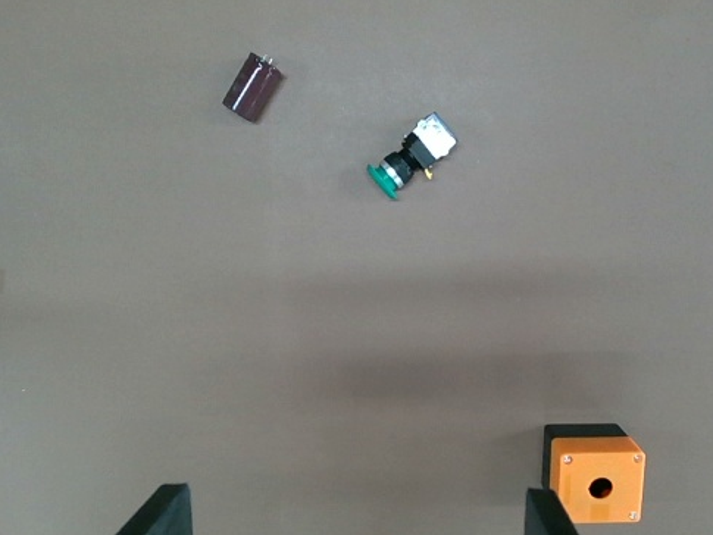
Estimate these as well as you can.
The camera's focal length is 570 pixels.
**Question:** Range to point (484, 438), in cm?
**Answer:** 56.0 cm

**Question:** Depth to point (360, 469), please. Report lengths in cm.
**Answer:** 57.5 cm

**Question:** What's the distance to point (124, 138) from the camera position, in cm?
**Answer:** 54.1 cm

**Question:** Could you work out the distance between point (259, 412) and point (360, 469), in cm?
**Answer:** 11.9 cm

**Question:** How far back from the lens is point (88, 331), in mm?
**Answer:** 575 mm

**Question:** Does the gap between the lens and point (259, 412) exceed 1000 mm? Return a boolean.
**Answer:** false

